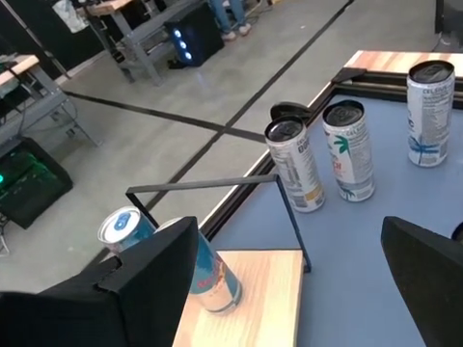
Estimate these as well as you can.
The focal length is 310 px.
[request] To line the neighbour can at 126,227 up horizontally with the canned beverage at 345,126 in the image, which way should it not slide, left or right?
A) right
B) left
[reply] B
[request] Scanning the photo from its left edge to its right, does the centre come before or after the canned beverage at 345,126?
A) before
B) after
[reply] A
[request] If the neighbour can at 126,227 were slid straight up to the top edge of the photo, would it still be in the right half?
A) yes
B) no
[reply] B
